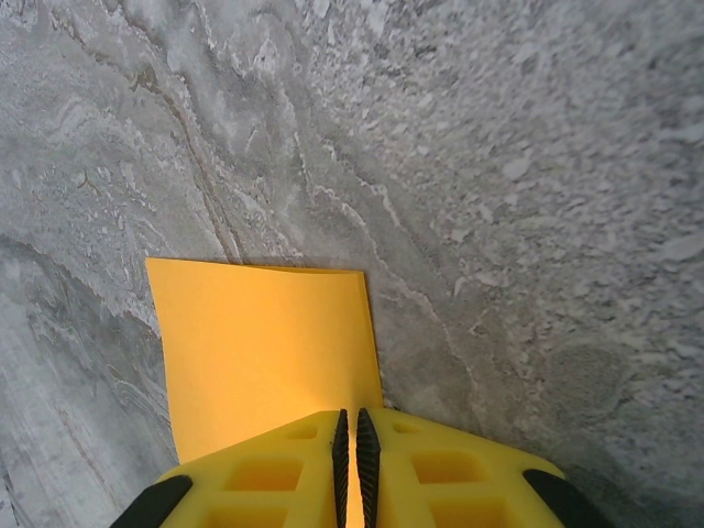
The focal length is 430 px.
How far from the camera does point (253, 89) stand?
9.2cm

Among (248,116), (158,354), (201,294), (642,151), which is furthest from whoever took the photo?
(158,354)

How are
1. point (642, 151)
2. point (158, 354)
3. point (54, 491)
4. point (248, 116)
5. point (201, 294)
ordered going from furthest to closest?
1. point (54, 491)
2. point (158, 354)
3. point (201, 294)
4. point (248, 116)
5. point (642, 151)

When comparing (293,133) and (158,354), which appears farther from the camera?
(158,354)

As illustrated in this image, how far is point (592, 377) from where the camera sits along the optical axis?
0.203 ft

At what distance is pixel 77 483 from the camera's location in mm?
292

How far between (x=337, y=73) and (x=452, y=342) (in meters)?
0.052

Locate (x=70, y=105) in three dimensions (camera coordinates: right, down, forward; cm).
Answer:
(-10.2, -5.8, 15.4)

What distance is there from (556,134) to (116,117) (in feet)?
0.428

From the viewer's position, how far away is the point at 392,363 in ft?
0.280

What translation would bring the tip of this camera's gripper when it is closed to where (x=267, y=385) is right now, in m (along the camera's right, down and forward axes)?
(-0.023, -0.004, 0.018)

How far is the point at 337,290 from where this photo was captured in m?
0.087

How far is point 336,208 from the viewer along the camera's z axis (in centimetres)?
8.5

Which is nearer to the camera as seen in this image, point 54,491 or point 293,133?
point 293,133

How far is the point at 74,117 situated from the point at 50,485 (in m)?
0.356

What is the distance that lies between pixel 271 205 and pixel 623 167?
0.068 meters

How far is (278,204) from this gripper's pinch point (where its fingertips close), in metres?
0.052

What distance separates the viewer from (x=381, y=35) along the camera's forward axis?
7.0cm

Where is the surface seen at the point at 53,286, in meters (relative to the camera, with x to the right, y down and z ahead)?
(-0.154, 0.011, 0.219)

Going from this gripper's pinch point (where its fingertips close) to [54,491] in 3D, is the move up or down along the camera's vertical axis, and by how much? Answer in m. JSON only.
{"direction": "down", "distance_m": 0.153}

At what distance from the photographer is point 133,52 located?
0.119 metres

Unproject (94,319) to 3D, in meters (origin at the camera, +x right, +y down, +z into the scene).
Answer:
(-0.117, 0.025, 0.192)

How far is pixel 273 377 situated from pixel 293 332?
17 mm

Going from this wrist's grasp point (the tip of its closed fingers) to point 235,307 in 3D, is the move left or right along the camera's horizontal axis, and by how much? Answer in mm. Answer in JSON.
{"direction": "left", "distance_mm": 32}

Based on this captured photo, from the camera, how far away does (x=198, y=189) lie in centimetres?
11.4

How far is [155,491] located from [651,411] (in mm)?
70

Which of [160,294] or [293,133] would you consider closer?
[293,133]
